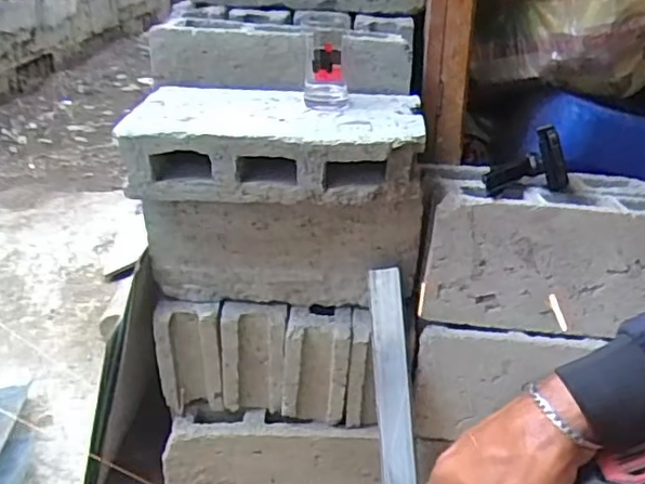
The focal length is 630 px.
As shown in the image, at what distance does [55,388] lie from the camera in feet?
4.625

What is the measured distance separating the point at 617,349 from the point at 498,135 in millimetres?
1053

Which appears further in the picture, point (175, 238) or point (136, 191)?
point (175, 238)

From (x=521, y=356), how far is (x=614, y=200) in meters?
0.267

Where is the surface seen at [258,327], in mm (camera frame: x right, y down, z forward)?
(-96, 130, 977)

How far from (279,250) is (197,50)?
12.56 inches

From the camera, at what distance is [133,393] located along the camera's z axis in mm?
1066

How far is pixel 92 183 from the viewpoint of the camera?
233.7 centimetres

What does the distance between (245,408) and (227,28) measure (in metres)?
0.605

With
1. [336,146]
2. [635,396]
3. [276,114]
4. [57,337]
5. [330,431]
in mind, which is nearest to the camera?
[635,396]

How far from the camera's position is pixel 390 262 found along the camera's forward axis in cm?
95.0

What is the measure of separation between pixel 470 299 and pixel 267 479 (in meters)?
0.455

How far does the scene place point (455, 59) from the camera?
39.08 inches

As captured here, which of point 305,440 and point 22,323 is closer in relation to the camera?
point 305,440

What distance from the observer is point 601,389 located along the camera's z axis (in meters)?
0.345

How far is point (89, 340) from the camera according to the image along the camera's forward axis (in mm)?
1560

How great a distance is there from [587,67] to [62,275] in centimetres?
147.7

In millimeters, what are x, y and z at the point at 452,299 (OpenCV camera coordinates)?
(190, 83, 907)

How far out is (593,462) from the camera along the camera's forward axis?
371 mm

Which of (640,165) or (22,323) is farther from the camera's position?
(22,323)

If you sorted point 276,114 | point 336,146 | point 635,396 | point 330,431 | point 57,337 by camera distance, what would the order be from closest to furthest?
point 635,396 < point 336,146 < point 276,114 < point 330,431 < point 57,337

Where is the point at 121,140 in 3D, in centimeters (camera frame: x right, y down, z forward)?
(-25.0, -12.8, 81.4)

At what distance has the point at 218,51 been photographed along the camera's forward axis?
0.944 meters
